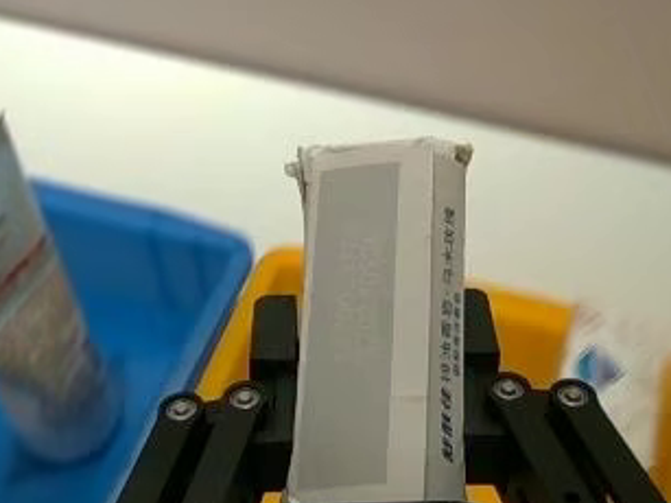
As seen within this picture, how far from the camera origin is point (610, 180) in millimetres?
491

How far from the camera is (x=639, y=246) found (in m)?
0.46

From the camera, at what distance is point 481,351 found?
158 millimetres

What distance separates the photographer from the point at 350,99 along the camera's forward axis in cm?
54.1

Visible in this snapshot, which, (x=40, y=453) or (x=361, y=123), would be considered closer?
(x=40, y=453)

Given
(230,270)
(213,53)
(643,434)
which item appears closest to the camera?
(643,434)

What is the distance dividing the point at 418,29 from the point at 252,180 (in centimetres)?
13.0

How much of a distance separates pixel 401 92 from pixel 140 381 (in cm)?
24.5

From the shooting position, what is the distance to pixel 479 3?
1.536ft

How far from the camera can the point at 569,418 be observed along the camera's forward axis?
0.487 feet

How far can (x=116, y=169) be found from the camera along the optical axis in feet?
1.69

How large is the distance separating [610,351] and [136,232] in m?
0.21

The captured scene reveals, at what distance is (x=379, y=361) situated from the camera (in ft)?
0.48

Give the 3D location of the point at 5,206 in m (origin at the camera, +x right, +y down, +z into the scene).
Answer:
(-0.114, -0.015, 0.295)

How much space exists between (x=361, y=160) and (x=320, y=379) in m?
0.04

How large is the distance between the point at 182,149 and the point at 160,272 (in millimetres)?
136

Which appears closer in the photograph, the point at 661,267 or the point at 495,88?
the point at 661,267

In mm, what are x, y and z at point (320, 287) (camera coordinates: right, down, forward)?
(-3, 6, 155)

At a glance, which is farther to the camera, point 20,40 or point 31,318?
point 20,40

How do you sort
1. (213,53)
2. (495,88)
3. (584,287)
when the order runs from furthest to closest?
(213,53) > (495,88) > (584,287)

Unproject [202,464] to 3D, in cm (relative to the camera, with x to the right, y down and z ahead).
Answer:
(-2.2, 3.5, 14.1)

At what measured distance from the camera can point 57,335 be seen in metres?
0.33

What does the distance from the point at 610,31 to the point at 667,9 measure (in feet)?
0.10
